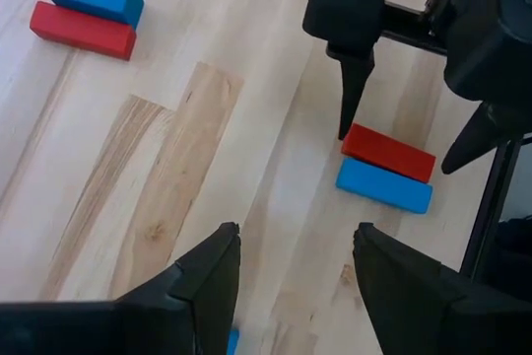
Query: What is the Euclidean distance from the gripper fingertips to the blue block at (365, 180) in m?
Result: Close to 0.164m.
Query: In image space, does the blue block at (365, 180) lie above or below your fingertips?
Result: In the image, the blue block at (365, 180) is above the fingertips.
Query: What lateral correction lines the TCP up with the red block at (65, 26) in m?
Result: About 0.172m to the left.
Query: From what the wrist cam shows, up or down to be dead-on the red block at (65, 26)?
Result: The gripper should go up.
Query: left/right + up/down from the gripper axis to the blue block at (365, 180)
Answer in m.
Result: Go 0.068m to the right and 0.033m down.
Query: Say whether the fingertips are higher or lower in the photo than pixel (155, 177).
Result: In the photo, the fingertips appear lower than pixel (155, 177).
